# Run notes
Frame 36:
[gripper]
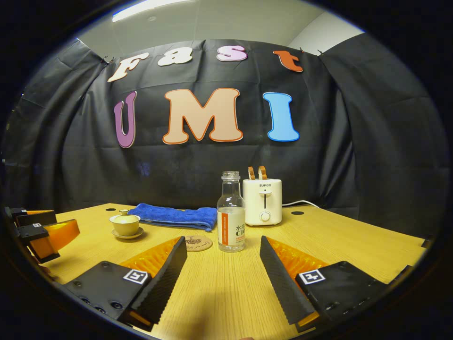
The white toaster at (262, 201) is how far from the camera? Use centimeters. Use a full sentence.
The white toaster at (262, 201) appears at a camera distance of 46.2 cm.
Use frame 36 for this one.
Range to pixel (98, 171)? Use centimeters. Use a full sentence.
Relative to the camera, pixel (98, 171) sits at a depth of 64.7 cm.
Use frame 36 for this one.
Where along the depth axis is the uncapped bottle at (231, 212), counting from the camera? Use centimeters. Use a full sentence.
Seen from the camera, the uncapped bottle at (231, 212) lies at a depth of 30.4 cm.
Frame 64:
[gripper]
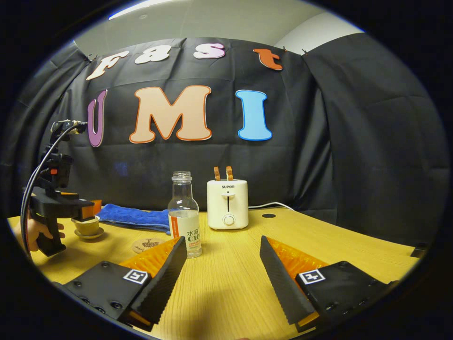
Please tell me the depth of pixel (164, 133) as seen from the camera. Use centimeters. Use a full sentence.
The distance between the camera and pixel (164, 133) comes out to 61.8 cm.
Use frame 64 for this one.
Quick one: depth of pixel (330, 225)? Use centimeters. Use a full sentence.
The distance between the camera and pixel (330, 225) comes out to 39.5 cm.
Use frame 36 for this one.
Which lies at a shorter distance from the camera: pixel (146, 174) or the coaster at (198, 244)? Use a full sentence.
Of pixel (146, 174) and the coaster at (198, 244), the shallower in depth is the coaster at (198, 244).
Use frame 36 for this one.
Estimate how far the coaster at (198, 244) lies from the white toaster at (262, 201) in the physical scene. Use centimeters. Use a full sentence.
The white toaster at (262, 201) and the coaster at (198, 244) sit about 24.6 cm from each other.
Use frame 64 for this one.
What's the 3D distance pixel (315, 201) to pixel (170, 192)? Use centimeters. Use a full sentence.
The segment joining pixel (315, 201) and pixel (170, 192) has a length of 76.1 cm.
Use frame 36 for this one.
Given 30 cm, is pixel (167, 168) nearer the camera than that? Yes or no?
no
